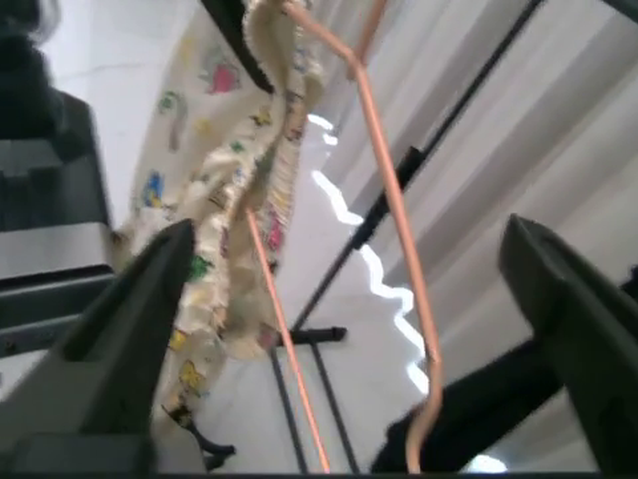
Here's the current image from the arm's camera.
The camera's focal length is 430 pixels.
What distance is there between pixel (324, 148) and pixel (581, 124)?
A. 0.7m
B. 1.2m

B. 1.2m

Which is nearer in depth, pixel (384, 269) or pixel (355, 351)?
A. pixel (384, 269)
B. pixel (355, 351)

B. pixel (355, 351)

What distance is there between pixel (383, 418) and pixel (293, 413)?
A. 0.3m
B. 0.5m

A. 0.3m

